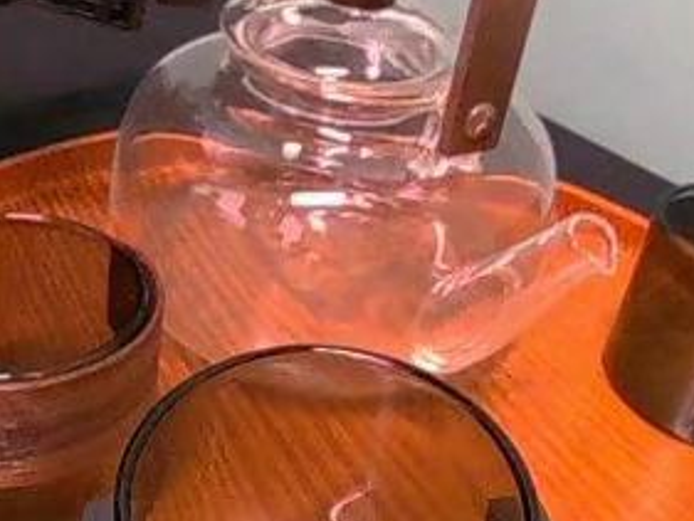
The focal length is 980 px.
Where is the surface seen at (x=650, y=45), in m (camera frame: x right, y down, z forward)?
(0.145, -0.103, 0.474)

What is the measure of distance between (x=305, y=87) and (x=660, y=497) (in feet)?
0.51

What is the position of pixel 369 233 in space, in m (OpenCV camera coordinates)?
(0.006, -0.007, 0.264)

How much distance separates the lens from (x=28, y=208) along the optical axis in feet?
1.19

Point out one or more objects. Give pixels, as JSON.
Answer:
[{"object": "glass", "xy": [324, 497]}]

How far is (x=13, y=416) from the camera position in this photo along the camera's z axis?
7.79 inches

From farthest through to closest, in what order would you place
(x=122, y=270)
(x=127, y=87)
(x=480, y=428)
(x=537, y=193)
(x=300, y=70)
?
(x=127, y=87)
(x=537, y=193)
(x=300, y=70)
(x=122, y=270)
(x=480, y=428)

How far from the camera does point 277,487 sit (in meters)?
0.20

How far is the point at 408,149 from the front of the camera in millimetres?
266

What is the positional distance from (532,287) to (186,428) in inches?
4.22

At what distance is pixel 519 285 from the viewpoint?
256mm

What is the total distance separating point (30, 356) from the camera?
26.6 centimetres

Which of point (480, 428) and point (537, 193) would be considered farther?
point (537, 193)

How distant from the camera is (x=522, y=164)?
0.960 ft

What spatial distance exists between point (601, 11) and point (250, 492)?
36.8 cm

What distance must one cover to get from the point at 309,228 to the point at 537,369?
10.5cm

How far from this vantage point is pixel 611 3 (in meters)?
0.48

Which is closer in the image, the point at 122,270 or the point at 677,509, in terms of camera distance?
the point at 122,270
